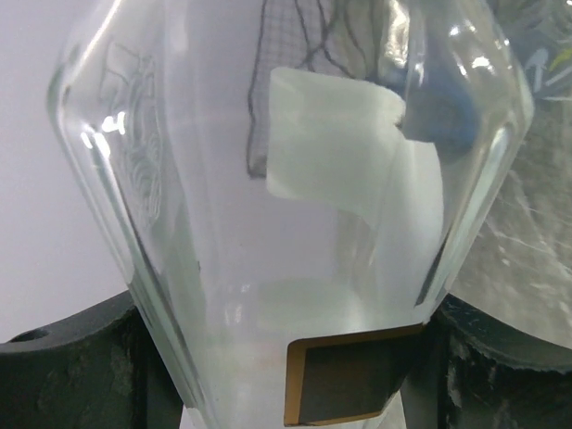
The z-distance from the camera to pixel <464, 395> is 0.078m.
In this image, the depth of pixel <19, 422> is roughly 0.060m.
Comparing pixel <551, 143> and pixel <489, 210>, the more distant object is pixel <489, 210>.
The direct distance between pixel <41, 391> and pixel <464, 395> works out to 0.075m.
